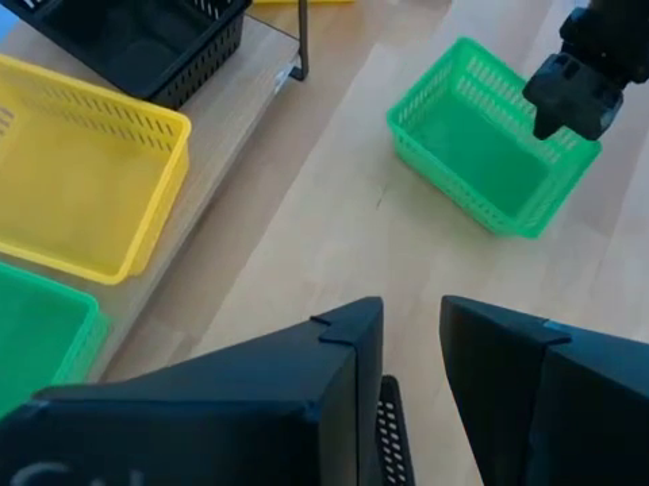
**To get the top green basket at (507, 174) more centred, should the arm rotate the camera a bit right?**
yes

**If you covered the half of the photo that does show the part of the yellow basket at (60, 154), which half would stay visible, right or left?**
right

